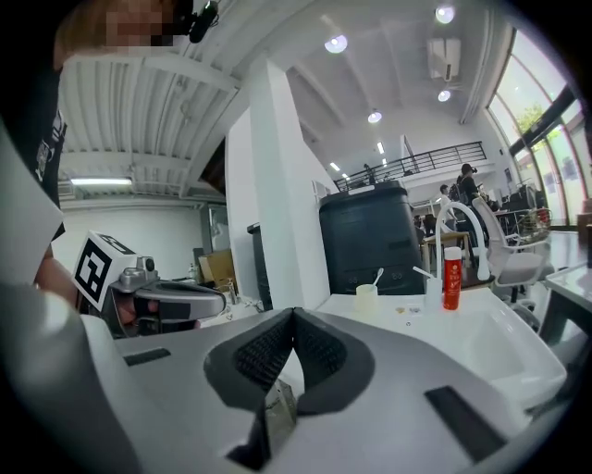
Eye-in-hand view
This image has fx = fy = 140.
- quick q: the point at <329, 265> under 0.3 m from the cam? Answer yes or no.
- no
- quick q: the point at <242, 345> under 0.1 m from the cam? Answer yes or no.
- yes
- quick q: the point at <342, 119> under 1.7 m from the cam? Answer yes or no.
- no
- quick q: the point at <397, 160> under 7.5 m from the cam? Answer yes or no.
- yes
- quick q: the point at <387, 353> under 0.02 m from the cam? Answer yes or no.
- no
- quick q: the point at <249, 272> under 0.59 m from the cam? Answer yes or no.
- no
